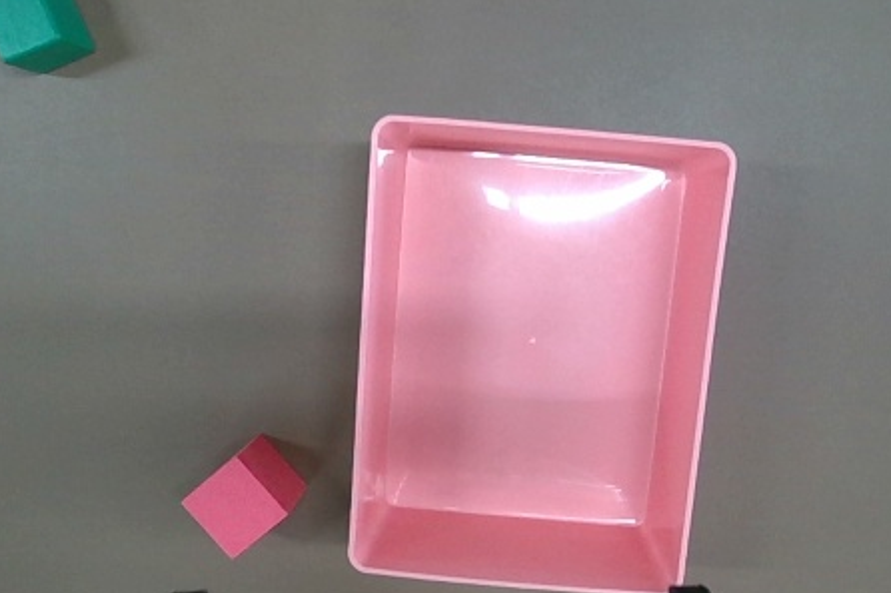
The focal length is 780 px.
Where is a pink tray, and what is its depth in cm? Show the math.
Position in the image: (542, 268)
Edge pixels: (363, 343), (707, 371)
Apparent size = √((707 - 363)² + (371 - 343)²) = 345 px
Physical size ≈ 24.4 cm
Distance from the camera = focal length × physical size / apparent size = 780 × 24.4 / 345 = 55.2 cm
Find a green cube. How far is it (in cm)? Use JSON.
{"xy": [36, 26], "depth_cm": 54.9}
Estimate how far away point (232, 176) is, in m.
0.61
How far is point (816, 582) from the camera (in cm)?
64.5
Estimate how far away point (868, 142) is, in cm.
58.8
